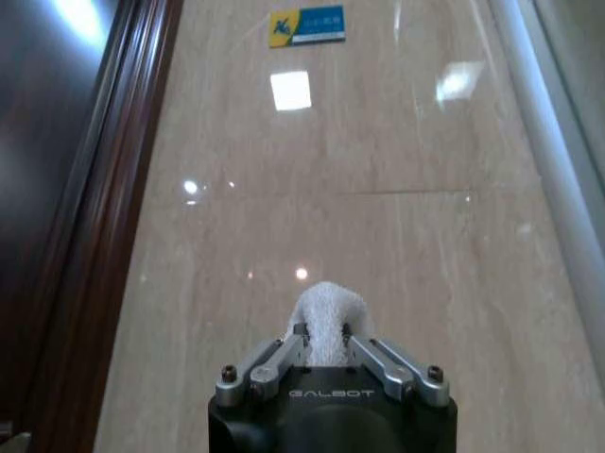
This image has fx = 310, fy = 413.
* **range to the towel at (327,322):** 0.191 m
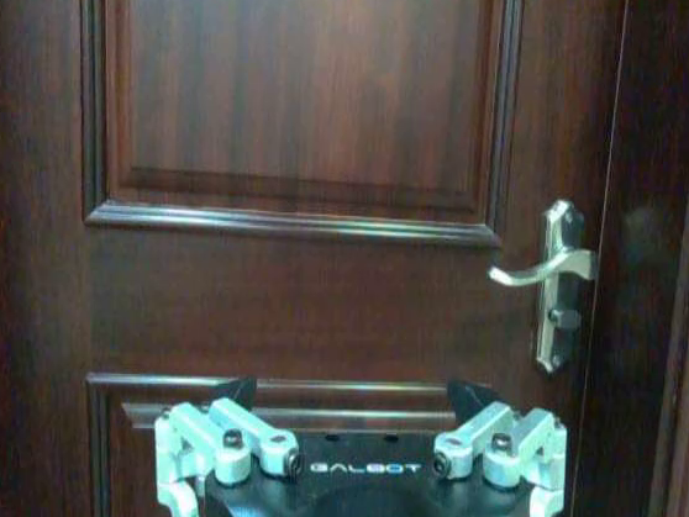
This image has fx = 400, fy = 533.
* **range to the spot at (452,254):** 0.425 m
